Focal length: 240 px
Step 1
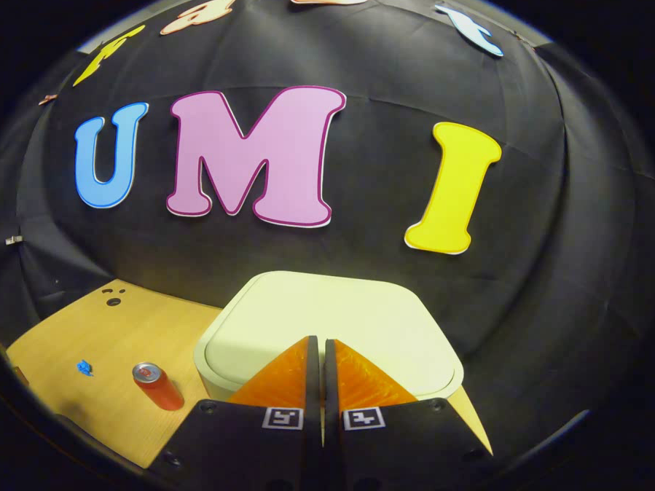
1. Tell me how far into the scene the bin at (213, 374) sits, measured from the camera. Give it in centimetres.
11.6
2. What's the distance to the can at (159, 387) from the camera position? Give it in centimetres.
21.2
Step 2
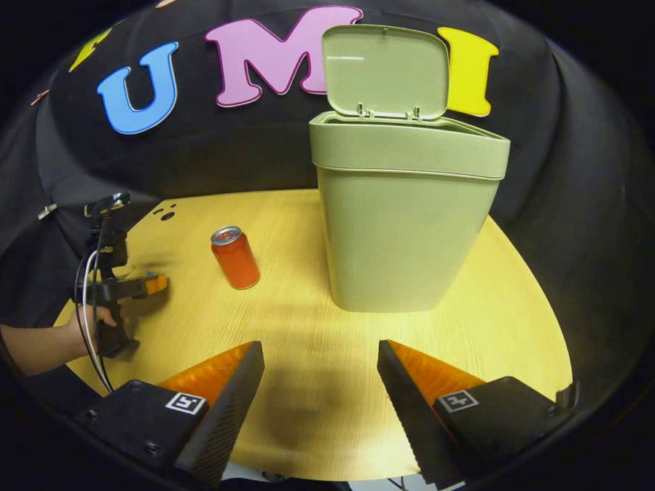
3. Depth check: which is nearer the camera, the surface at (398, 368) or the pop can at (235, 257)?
surface at (398, 368)
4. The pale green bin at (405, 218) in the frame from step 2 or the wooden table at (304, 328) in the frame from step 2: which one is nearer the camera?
pale green bin
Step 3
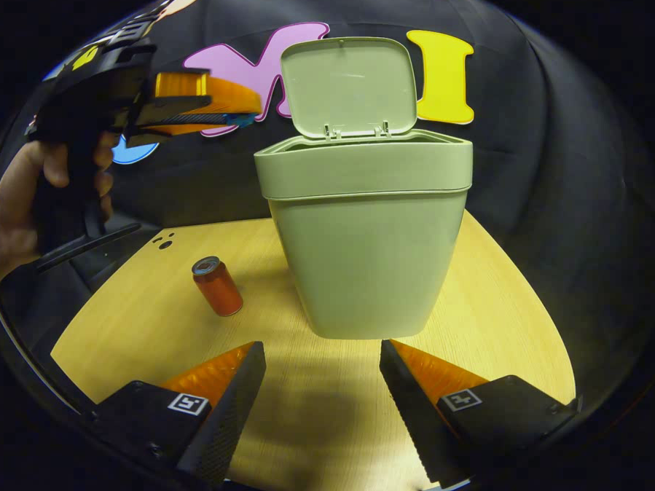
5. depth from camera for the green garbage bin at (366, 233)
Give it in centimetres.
19.6
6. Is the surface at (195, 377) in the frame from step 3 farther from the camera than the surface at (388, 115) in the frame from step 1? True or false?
False.
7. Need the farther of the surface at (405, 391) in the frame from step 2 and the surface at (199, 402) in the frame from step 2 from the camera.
surface at (405, 391) in the frame from step 2
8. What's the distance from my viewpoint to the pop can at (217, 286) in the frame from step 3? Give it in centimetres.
34.5
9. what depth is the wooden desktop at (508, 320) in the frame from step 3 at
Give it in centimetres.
27.3
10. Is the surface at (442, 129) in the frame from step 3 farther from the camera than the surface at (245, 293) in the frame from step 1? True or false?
True.
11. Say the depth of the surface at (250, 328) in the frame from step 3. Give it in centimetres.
35.3
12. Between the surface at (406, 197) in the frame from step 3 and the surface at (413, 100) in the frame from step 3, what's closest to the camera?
surface at (406, 197) in the frame from step 3
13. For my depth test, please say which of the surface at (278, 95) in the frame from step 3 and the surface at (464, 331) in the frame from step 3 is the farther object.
surface at (278, 95) in the frame from step 3
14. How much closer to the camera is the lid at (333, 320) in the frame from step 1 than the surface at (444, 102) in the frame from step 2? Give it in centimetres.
6.0
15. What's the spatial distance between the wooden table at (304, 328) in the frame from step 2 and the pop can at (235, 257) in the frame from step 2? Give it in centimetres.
16.3
